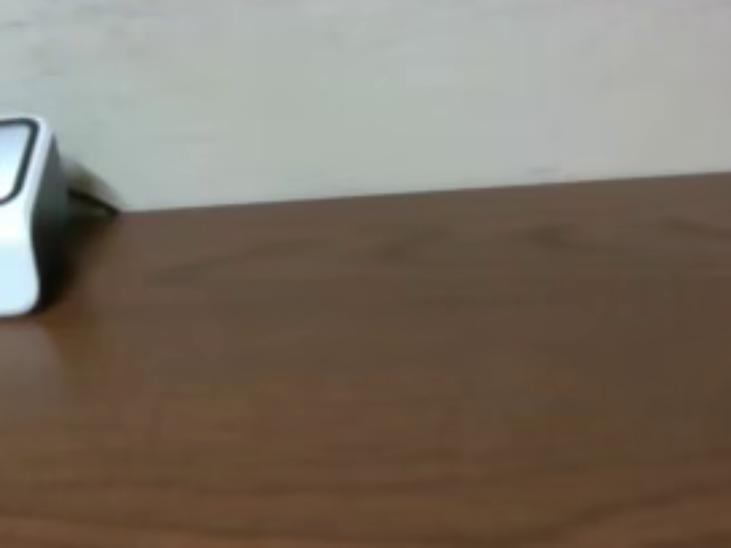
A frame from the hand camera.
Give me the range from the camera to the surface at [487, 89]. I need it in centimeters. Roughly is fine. roughly 57 centimeters
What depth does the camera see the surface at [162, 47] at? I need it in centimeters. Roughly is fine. roughly 55 centimeters
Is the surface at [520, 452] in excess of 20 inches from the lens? no
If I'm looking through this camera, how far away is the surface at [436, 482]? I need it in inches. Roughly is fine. roughly 14 inches
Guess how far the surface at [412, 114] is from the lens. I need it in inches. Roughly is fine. roughly 23 inches
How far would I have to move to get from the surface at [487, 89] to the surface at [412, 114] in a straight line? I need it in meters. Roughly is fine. roughly 0.05 meters
